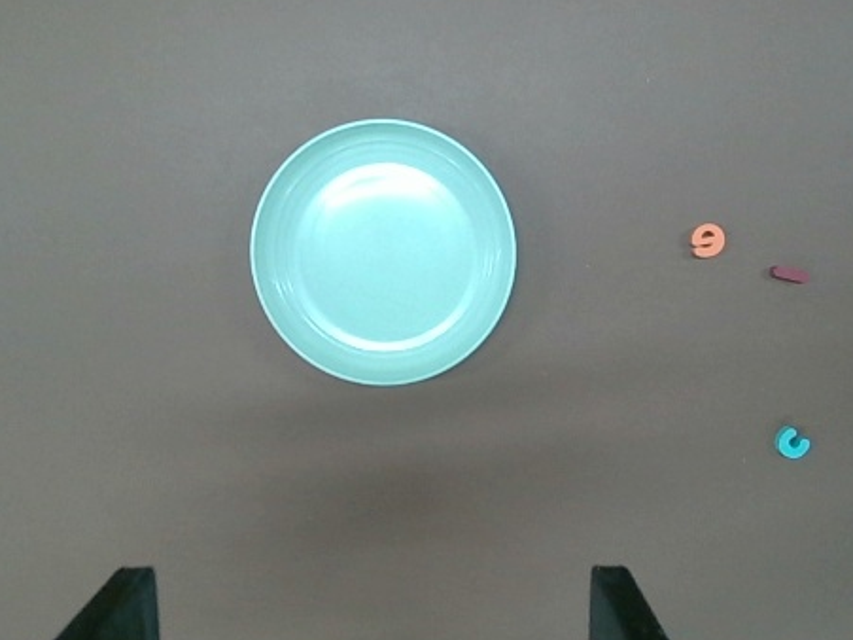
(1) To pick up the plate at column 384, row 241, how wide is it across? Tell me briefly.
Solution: Just about 19.6 centimetres.
